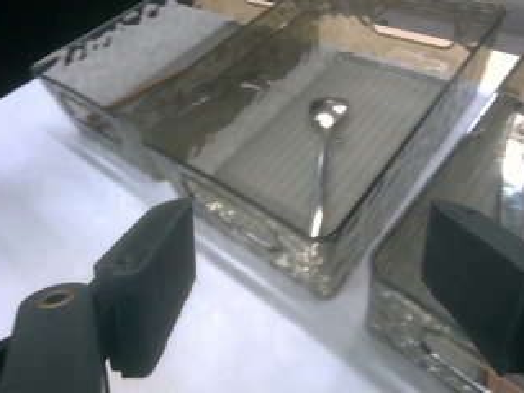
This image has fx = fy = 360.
**Question:** Let me know the depth of the metal spoon seen at <324, 154>.
**Answer:** 12.1 inches

**Question:** How far away does the shiny blade seen at <513, 185> sit from the point where this was shot?
**Answer:** 10.1 inches

**Question:** Which is nearer to us in this shot, the point at <427, 321> or the point at <367, 209>?
**Answer:** the point at <427, 321>

